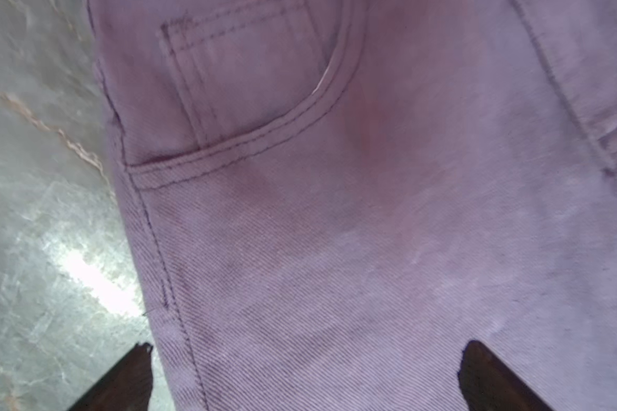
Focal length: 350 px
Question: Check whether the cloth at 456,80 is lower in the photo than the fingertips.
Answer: no

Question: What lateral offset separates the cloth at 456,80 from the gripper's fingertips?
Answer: right: 6.5 cm

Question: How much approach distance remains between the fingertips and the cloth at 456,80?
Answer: approximately 9.1 cm

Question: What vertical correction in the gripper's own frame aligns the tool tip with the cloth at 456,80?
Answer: up: 4.7 cm

